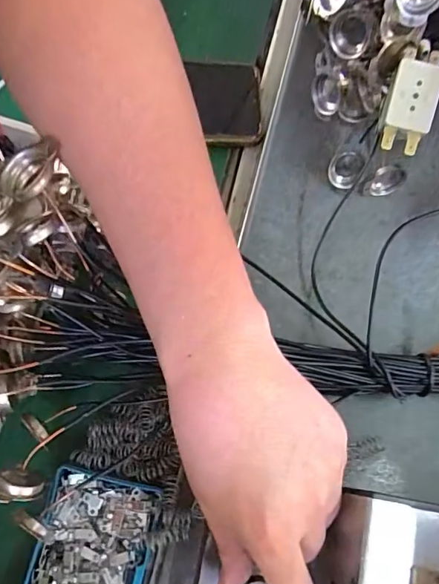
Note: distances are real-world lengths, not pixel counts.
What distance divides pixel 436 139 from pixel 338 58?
0.11 metres

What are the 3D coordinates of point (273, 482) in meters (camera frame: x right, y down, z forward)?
(0.024, 0.084, 0.188)

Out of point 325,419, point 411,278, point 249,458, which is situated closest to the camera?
point 249,458

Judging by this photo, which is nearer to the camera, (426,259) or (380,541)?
(380,541)

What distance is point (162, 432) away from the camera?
0.939 ft

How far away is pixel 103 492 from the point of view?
27.5cm

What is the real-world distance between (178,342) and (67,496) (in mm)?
150

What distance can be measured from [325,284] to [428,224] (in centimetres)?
9.7

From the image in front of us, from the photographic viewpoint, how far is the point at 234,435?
7.51 inches

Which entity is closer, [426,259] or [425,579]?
[425,579]

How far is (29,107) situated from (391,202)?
0.853ft

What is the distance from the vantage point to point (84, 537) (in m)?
0.27

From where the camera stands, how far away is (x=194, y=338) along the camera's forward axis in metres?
0.20

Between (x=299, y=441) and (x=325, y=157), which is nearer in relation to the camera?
(x=299, y=441)

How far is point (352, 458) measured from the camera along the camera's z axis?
0.28 m

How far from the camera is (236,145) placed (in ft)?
1.29

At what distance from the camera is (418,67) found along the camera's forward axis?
0.29m

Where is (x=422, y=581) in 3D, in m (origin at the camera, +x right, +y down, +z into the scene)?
(0.094, 0.134, 0.191)

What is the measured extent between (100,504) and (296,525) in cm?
14.2

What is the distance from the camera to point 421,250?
1.141 feet

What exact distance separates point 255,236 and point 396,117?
0.371ft

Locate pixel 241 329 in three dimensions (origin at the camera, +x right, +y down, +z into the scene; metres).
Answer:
(0.010, 0.018, 0.201)

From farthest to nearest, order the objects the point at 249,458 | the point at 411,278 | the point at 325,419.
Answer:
the point at 411,278 → the point at 325,419 → the point at 249,458
